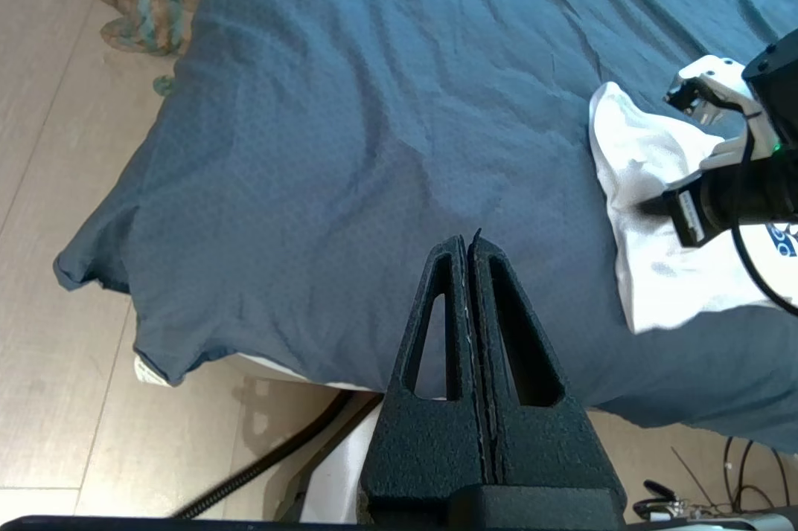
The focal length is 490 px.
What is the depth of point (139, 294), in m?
0.38
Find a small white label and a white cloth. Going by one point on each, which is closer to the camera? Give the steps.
Small white label: at (688, 208), depth ≈ 38.6 cm
White cloth: at (678, 282), depth ≈ 43.7 cm
Compare the depths: 38.6 < 43.7
Answer: small white label
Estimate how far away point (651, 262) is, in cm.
43.4
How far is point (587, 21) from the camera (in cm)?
54.9
